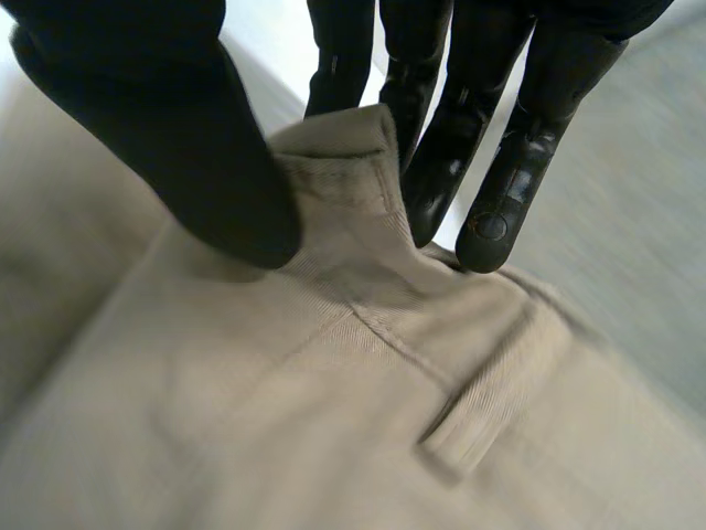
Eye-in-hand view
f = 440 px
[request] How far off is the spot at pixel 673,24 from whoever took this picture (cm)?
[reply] 69.6 cm or so.
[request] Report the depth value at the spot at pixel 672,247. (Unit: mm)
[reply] That's 585 mm.
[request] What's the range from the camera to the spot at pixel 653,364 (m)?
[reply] 0.549 m, roughly.
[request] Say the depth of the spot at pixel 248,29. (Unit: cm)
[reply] 53.5 cm, roughly.
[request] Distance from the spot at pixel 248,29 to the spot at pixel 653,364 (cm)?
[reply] Approximately 66.3 cm.
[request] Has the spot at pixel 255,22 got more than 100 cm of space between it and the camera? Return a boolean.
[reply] False
